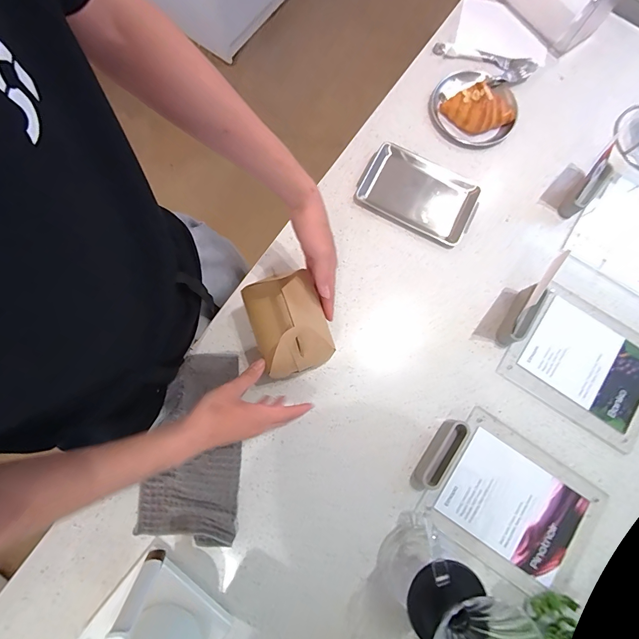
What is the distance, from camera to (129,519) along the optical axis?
532mm

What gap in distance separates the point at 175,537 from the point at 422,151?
2.535 ft

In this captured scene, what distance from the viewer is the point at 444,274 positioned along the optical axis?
0.642 meters

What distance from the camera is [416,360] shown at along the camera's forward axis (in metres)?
0.614

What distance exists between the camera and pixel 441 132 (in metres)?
0.698

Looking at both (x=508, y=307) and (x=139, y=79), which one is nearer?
(x=139, y=79)

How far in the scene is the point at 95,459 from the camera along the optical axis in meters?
0.374

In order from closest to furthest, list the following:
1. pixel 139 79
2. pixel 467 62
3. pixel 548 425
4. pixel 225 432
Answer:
pixel 139 79
pixel 225 432
pixel 548 425
pixel 467 62

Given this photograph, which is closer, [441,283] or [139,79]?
[139,79]

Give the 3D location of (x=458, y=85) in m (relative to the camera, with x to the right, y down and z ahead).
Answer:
(0.257, -0.434, 0.682)

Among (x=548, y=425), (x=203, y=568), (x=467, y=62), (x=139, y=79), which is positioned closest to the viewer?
(x=139, y=79)

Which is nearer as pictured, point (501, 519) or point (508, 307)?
point (501, 519)

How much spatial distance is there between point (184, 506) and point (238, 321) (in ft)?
0.959

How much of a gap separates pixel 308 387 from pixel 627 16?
0.990 meters

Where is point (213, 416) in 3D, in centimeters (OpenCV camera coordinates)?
(-13.1, 11.9, 44.1)

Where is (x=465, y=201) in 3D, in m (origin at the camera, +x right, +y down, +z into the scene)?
(0.264, -0.213, 0.665)

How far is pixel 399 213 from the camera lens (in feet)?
2.159

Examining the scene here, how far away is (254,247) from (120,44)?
82.0 cm

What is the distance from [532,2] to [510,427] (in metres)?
0.813

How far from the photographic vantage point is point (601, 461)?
0.584m

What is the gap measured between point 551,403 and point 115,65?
73.7 cm

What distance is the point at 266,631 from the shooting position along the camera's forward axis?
0.516 m

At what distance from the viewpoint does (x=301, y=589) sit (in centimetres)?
52.9
